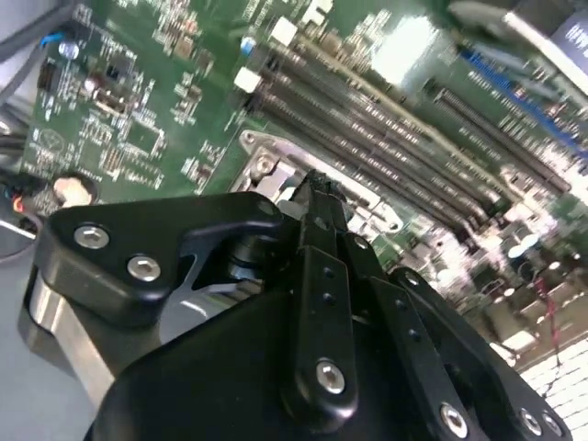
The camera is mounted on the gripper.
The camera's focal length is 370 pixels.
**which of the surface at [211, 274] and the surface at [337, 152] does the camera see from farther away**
the surface at [337, 152]

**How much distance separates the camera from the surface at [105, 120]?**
7.0in

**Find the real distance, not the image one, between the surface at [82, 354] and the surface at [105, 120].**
5.7in

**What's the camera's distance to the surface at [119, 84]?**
6.5in

